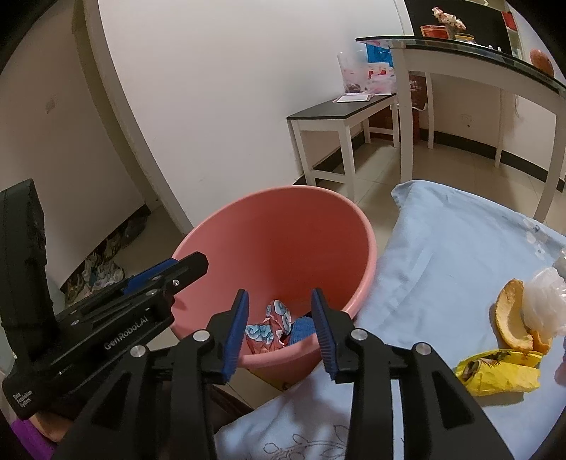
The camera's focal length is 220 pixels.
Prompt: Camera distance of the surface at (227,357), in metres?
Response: 0.073 metres

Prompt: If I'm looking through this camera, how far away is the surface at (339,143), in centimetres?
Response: 134.4 centimetres

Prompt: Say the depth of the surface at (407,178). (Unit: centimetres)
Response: 71.0 centimetres

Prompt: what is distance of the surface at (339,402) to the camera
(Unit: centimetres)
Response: 12.0 centimetres

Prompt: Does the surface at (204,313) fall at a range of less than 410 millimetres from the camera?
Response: Yes

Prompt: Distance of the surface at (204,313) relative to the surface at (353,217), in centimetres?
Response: 20.4 centimetres

